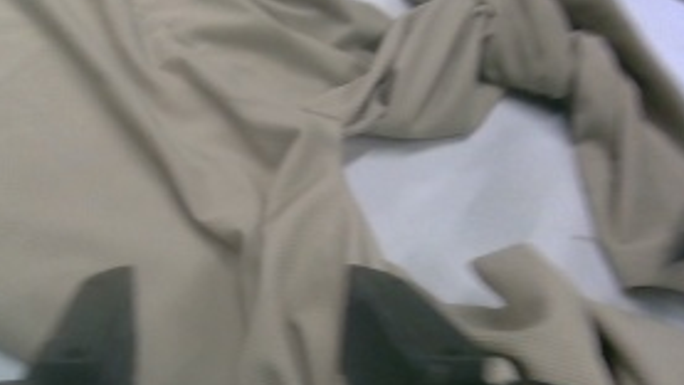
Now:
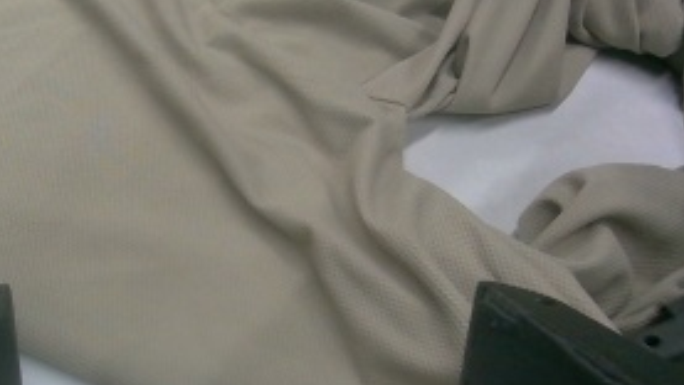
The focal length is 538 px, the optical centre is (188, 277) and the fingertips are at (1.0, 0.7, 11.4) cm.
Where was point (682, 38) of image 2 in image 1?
[572, 83]
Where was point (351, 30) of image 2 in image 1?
[292, 59]
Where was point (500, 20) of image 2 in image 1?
[421, 58]
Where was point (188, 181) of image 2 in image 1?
[138, 191]
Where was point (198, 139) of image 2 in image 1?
[149, 153]
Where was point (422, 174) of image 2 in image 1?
[349, 190]
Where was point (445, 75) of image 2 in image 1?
[375, 102]
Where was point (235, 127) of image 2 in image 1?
[184, 143]
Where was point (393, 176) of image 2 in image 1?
[322, 191]
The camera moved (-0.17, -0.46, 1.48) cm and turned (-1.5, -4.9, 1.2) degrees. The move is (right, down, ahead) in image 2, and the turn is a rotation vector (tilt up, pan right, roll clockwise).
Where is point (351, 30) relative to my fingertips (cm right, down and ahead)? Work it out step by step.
Match in image 1: (292, 59)
Lens distortion: small
Without the rotation = (292, 59) rotated by (1.5, 4.9, -1.2) degrees = (337, 35)
Disparity in x = 337 − 351 = -14 px
Pixels from centre = 337 − 188 = 149 px
Depth = (focal length × move right − pixels from centre × move ahead) / disparity = (538 × (-0.17) − 149 × 1.48) / (-14) = (-91.46 − 220.52) / (-14) = -311.98 / (-14) = 22.3 cm
Right of the camera = (x − centre x) × depth / focal length = (351 − 188) × 22.3 / 538 = 6.8 cm
Down from the camera = (y − centre y) × depth / focal length = (30 − 277) × 22.3 / 538 = -10.2 cm
From the fingertips = (right, down, depth) − fingertips = (6.8, -10.2, 22.3) − (1.0, 0.7, 11.4) = (5.8, -10.9, 10.9) cm
Between the fingers? no
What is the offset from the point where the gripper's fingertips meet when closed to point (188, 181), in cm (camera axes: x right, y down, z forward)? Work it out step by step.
Match in image 1: (138, 191)
Lens distortion: small
Without the rotation = (138, 191) rotated by (1.5, 4.9, -1.2) degrees = (182, 177)
Disparity in x = 182 − 188 = -6 px, too small to triangulate
Depth ≈ 17.5 cm
Right of the camera = (x − centre x) × depth / focal length = (188 − 188) × 17.5 / 538 = 0.0 cm
Down from the camera = (y − centre y) × depth / focal length = (181 − 277) × 17.5 / 538 = -3.1 cm
From the fingertips = (right, down, depth) − fingertips = (0.0, -3.1, 17.5) − (1.0, 0.7, 11.4) = (-1.0, -3.8, 6.1) cm
Between the fingers? no
